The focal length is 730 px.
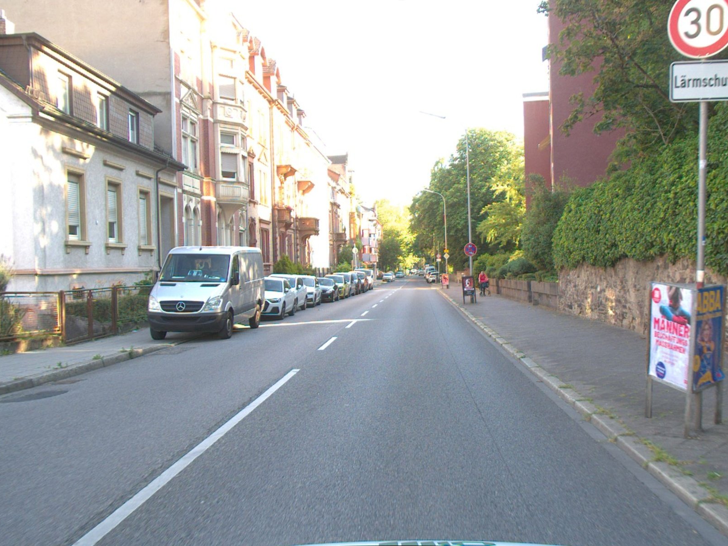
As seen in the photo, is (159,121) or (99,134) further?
(159,121)

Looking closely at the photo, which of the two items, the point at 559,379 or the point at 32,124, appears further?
the point at 32,124

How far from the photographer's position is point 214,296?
60.4ft

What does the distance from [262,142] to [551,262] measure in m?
28.2

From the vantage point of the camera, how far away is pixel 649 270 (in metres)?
14.8

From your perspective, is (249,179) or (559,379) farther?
(249,179)

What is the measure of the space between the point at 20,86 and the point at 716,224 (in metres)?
18.0

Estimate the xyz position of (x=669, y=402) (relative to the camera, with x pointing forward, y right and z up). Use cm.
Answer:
(780, 330, -134)

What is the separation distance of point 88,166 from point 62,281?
3.92 metres

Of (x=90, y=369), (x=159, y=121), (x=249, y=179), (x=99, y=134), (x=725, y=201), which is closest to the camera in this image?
(x=725, y=201)

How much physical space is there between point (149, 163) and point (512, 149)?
5382cm

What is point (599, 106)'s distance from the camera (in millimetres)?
12878

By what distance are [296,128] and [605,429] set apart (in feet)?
185

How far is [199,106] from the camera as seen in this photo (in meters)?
35.7

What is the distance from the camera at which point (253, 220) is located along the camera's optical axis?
4592 centimetres

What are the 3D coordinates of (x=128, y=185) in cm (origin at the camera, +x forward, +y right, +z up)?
(2673, -842, 299)

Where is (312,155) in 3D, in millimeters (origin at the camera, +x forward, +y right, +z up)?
(73648, -5093, 11209)

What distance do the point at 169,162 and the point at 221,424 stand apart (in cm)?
2339

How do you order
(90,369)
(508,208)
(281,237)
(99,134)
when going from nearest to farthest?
(90,369)
(99,134)
(281,237)
(508,208)

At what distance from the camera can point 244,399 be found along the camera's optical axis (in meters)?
9.22

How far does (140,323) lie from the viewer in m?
21.3

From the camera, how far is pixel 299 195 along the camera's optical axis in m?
63.9

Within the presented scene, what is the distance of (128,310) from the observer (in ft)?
71.4
